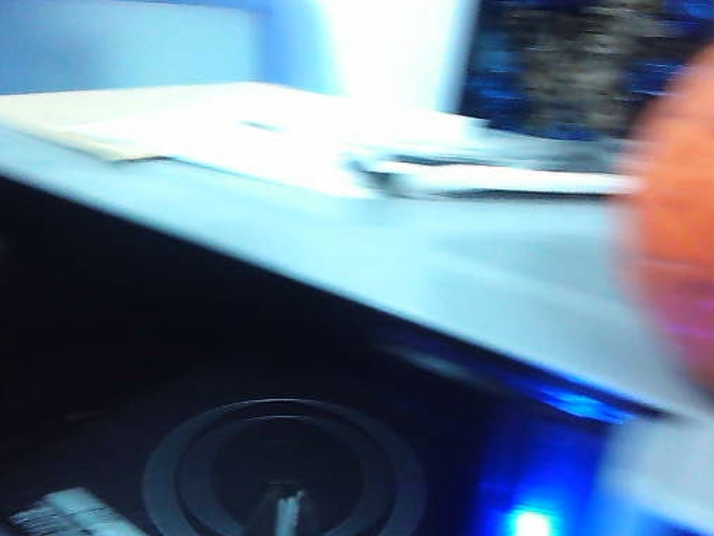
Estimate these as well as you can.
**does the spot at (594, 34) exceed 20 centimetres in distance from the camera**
Yes.

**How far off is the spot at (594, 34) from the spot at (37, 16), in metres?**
0.471 metres.

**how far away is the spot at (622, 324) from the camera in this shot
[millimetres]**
160 millimetres.

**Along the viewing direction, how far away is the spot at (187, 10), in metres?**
0.665 metres.

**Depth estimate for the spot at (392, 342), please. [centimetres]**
16.1 centimetres.

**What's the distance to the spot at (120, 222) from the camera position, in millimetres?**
202 millimetres.

